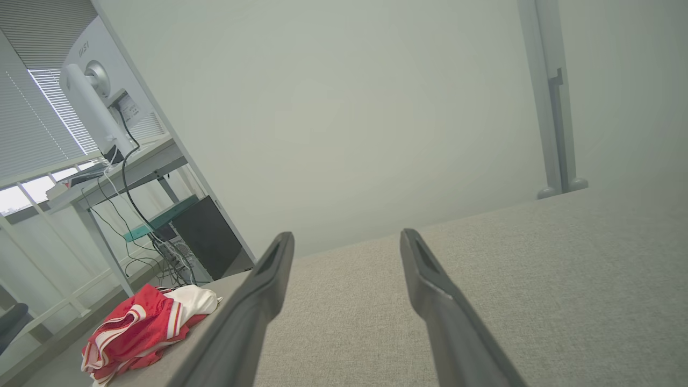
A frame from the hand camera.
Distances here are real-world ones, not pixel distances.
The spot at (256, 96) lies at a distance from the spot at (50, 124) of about 2774mm.
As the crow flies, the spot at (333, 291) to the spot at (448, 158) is 476mm.
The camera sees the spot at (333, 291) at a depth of 388mm.
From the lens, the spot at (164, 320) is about 424mm away.
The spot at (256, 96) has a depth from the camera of 725mm.
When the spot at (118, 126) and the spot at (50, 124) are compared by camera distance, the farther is the spot at (50, 124).
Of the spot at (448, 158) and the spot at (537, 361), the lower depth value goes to the spot at (537, 361).
